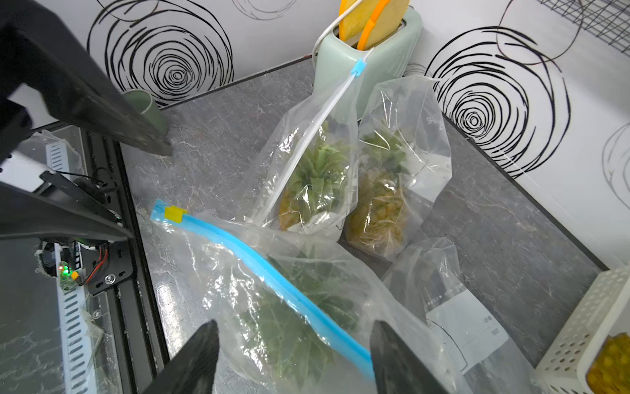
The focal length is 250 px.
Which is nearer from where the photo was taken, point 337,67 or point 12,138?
point 12,138

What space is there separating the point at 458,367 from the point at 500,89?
0.49 metres

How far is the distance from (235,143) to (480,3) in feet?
1.82

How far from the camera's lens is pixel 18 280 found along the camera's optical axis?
1.227 feet

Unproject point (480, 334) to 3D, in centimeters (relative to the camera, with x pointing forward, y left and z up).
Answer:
(36.6, -22.5, -17.6)

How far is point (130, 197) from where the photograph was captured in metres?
0.46

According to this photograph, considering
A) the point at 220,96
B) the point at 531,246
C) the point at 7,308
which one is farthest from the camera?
the point at 220,96

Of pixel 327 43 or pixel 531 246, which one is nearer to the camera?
pixel 327 43

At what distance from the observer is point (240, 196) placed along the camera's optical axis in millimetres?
485

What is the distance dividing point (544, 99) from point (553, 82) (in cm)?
2.9

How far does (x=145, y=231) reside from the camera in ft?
1.43

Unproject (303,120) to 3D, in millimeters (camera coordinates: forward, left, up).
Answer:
(255, 13, 73)

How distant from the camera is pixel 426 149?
1.276 feet

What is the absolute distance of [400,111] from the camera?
15.45 inches

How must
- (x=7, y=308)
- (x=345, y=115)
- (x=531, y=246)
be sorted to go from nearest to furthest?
1. (x=345, y=115)
2. (x=7, y=308)
3. (x=531, y=246)

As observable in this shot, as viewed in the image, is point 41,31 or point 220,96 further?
point 220,96

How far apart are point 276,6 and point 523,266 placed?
0.74 meters

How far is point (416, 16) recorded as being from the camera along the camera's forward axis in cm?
51.5

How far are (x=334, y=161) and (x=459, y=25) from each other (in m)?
0.49

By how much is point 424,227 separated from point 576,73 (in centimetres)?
33.2

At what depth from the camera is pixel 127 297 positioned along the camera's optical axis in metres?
0.38

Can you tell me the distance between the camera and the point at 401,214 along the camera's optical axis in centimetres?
38.4

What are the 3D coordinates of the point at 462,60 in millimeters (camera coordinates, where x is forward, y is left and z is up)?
(577, -324, 283)
